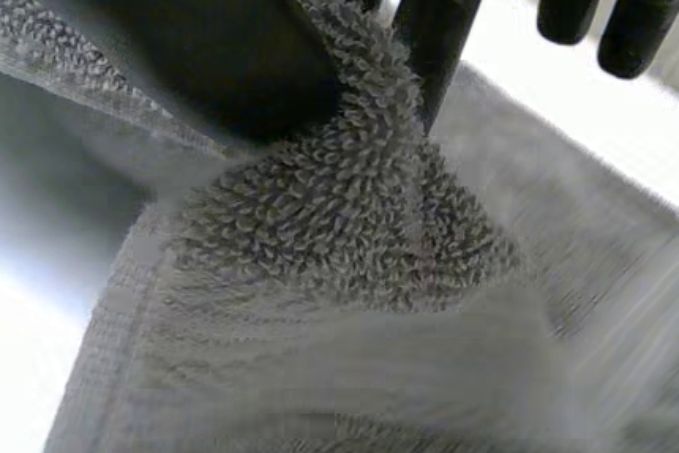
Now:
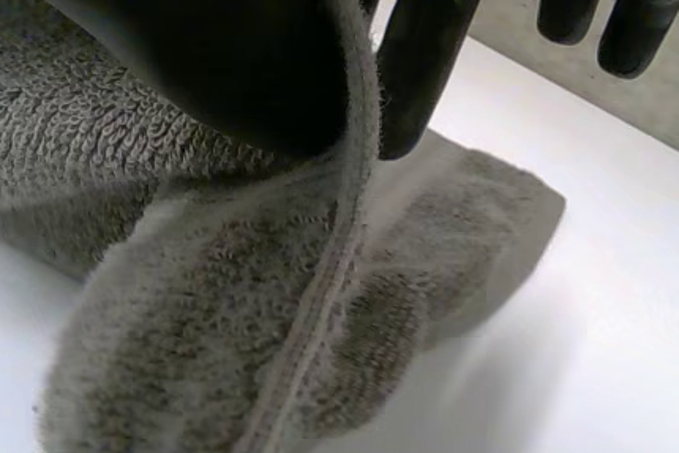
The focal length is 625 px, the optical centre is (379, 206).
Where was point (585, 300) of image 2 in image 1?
out of view
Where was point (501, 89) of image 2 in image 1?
out of view
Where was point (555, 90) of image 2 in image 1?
out of view
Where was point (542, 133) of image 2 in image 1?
out of view
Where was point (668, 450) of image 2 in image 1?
out of view
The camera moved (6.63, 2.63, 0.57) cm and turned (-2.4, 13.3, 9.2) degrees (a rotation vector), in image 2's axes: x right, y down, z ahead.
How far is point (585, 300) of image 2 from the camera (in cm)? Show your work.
Same point in image 1: out of view, so can't triangulate
Depth ≈ 36.9 cm
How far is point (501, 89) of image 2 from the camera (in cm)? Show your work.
Same point in image 1: out of view, so can't triangulate
Depth ≈ 59.3 cm
